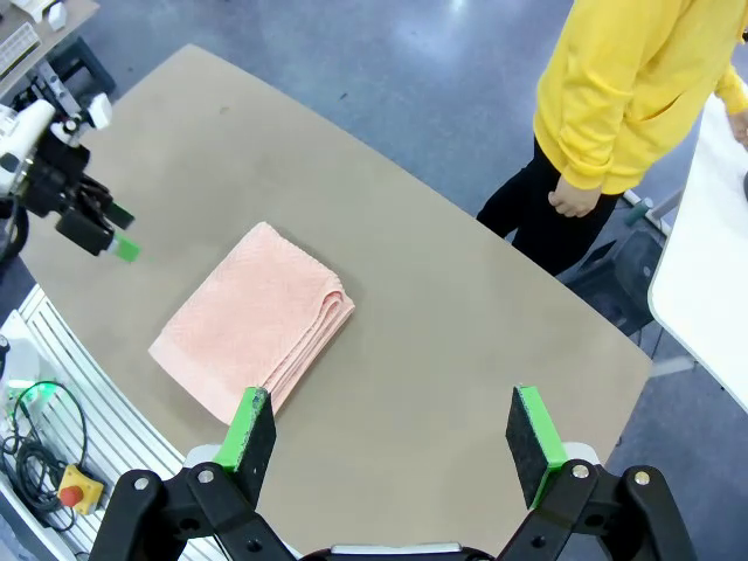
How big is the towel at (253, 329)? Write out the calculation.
Actual size ≈ 25.8 cm
Opposite edges: (195, 398), (314, 259)
Size in the image = √((314 - 195)² + (398 - 259)²) = 183 px
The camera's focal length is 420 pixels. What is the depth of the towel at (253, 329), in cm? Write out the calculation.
Depth = focal length · actual size / size in the image = 420 · 25.8 / 183 = 59.2 cm
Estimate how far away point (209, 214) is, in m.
0.686
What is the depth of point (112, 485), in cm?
66.4
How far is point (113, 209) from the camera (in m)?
0.463
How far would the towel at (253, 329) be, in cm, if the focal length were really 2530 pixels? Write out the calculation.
Depth = focal length · actual size / size in the image = 2530 · 25.8 / 183 = 356.7 cm
